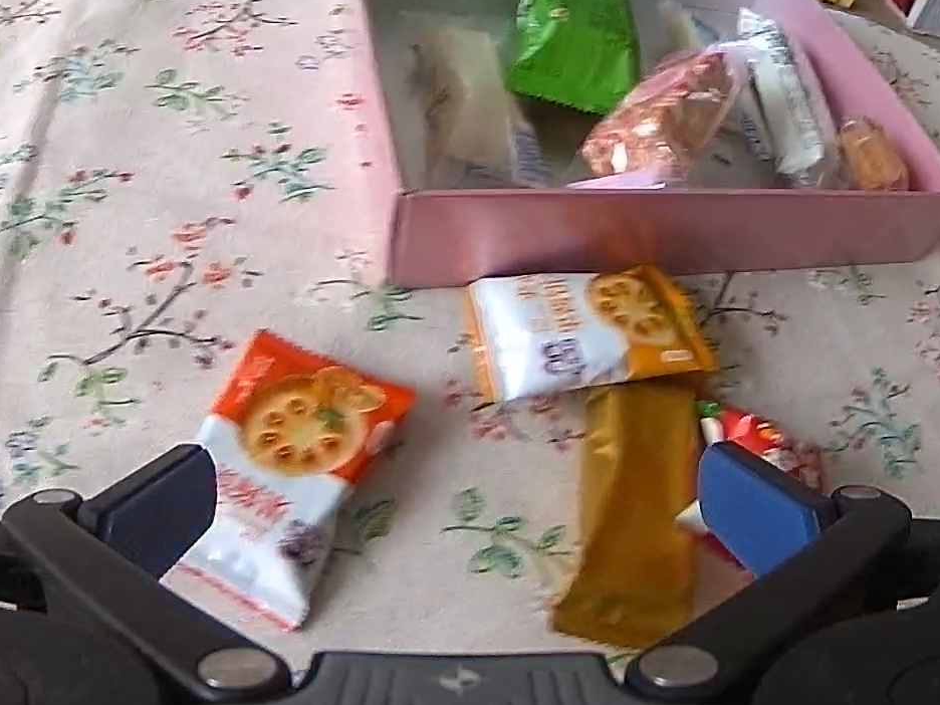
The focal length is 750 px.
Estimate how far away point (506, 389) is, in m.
0.22
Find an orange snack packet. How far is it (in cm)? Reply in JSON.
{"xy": [298, 425], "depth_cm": 20.0}
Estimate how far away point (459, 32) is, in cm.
31.3
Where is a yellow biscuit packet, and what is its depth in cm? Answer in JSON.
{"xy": [543, 334], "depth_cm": 22.7}
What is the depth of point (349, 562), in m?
0.19
